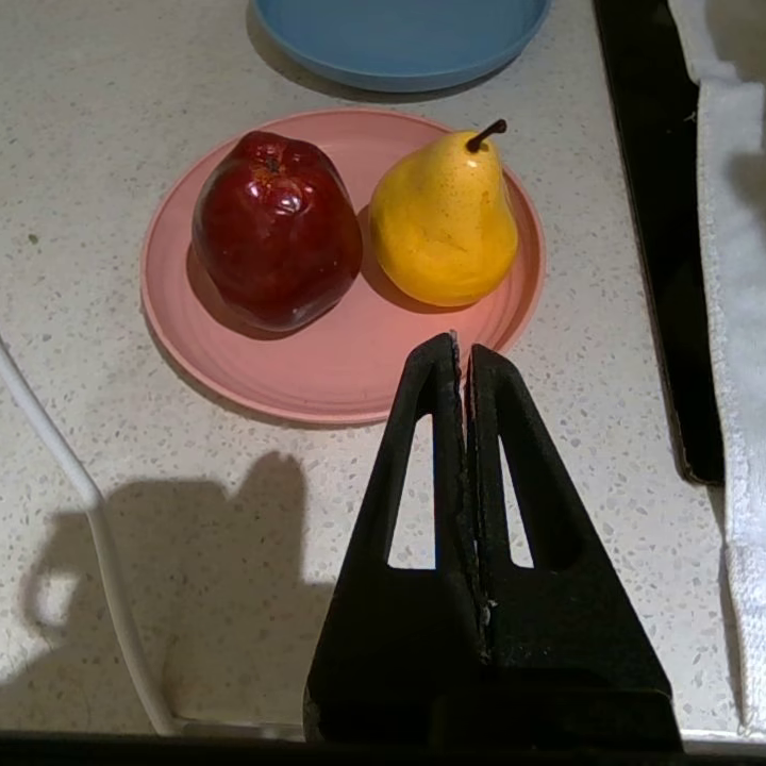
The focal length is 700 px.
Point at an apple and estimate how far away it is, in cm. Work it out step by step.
Position in the image: (276, 243)
Endpoints: (215, 169), (342, 297)
Apparent span = √((342 − 215)² + (297 − 169)²) = 180 px
True span ≈ 7.3 cm
Distance = focal length × true span / apparent span = 700 × 7.3 / 180 = 28.4 cm
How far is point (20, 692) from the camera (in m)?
0.253
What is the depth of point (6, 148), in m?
0.389
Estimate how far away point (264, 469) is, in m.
0.300
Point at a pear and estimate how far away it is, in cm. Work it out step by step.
Position in the image: (442, 217)
Endpoints: (422, 148), (463, 307)
Apparent span = √((463 − 422)² + (307 − 148)²) = 164 px
True span ≈ 7.2 cm
Distance = focal length × true span / apparent span = 700 × 7.2 / 164 = 30.7 cm
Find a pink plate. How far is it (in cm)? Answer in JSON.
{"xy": [343, 373], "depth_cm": 31.7}
